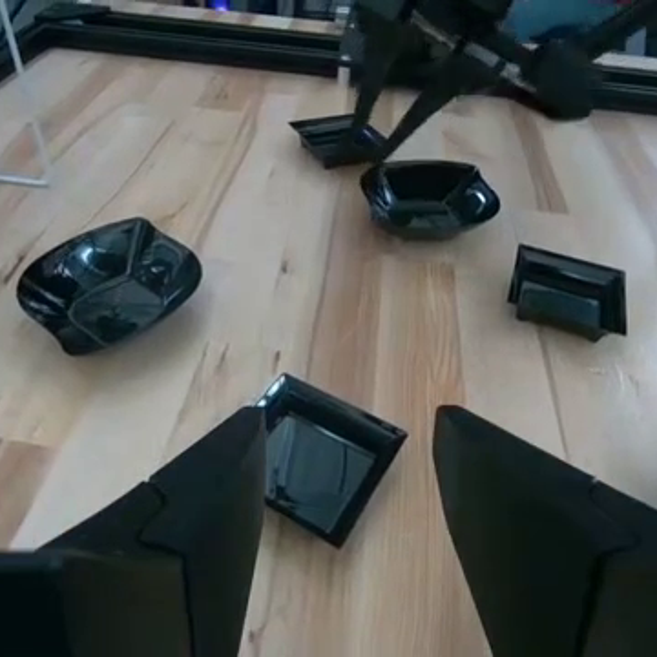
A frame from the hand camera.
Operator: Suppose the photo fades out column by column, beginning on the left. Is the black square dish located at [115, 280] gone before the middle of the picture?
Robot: yes
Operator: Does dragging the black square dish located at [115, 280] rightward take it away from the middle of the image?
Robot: no
